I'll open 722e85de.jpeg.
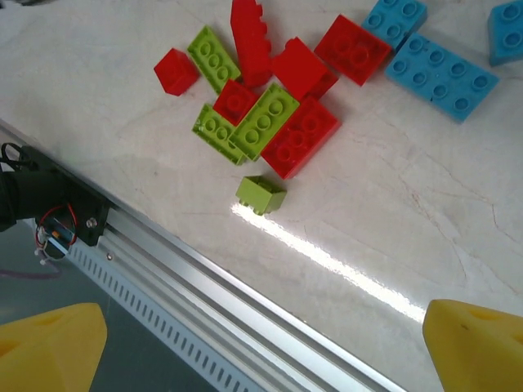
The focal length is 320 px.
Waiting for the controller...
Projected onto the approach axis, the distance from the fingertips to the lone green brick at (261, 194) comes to 0.175 meters.
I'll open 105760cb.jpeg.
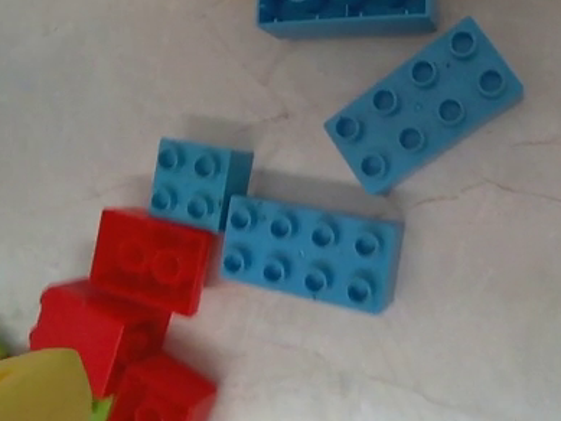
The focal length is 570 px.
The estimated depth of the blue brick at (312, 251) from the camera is 0.202 meters.
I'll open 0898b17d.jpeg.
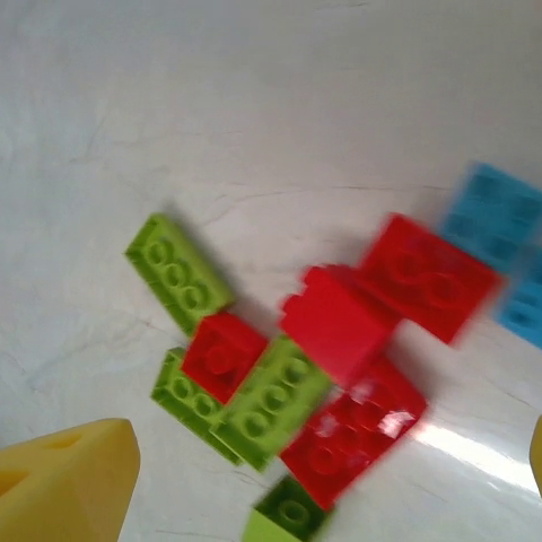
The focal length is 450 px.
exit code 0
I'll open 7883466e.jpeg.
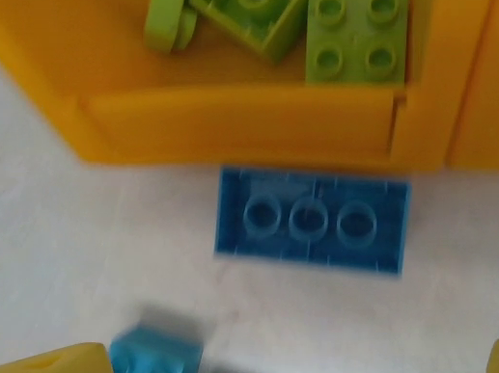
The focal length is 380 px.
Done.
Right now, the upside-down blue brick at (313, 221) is 0.050 meters from the gripper tips.
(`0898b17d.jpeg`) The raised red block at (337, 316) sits 0.084 meters from the gripper's fingertips.
